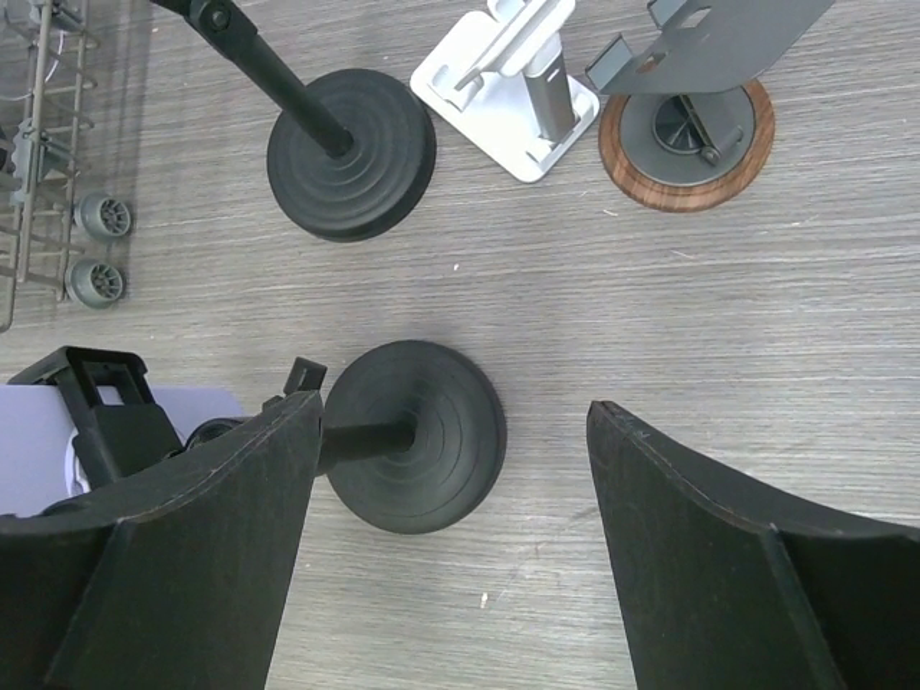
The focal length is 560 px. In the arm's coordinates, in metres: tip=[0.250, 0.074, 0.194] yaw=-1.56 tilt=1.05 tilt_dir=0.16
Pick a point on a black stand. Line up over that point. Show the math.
Black stand: at (352, 147)
Spot straight below the gripper: (535, 423)
Error right in the image: about -0.105 m
Error up in the image: about 0.167 m
Image right, in the arm's axes = (cos(yaw), sin(yaw)) = (cos(-1.56), sin(-1.56)) = (0.011, -1.000)
Image up, in the arm's axes = (-sin(yaw), cos(yaw)) = (1.000, 0.011)
Move = error right * image right + error up * image up = -0.105 * (0.011, -1.000) + 0.167 * (1.000, 0.011) = (0.166, 0.107) m
Target = tip + move = (0.250, 0.074) + (0.166, 0.107) = (0.416, 0.181) m
Distance to move = sqrt(0.166^2 + 0.107^2) = 0.197 m
Lined up before moving (within 0.02 m)? 0.197 >= 0.02, so no
